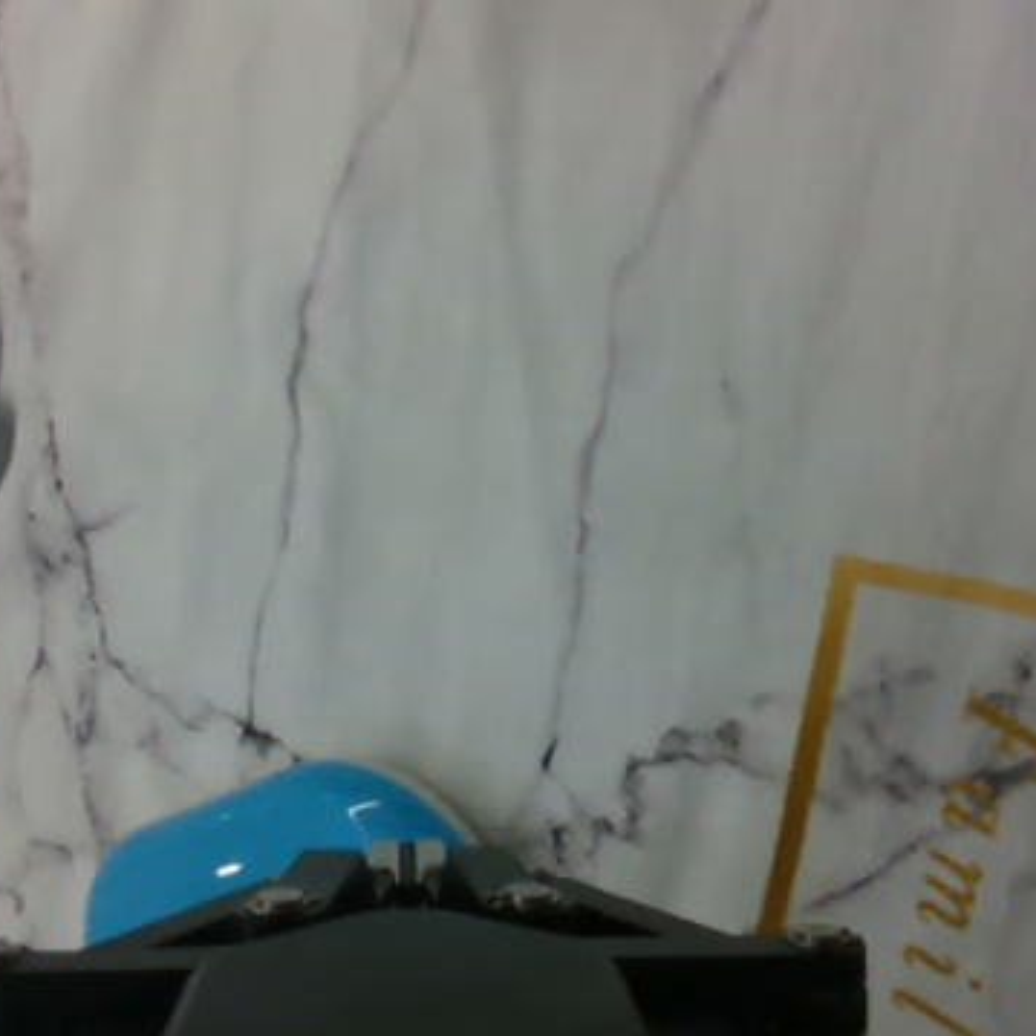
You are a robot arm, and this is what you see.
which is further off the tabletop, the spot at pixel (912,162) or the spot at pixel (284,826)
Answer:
spot at pixel (284,826)
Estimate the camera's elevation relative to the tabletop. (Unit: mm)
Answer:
276
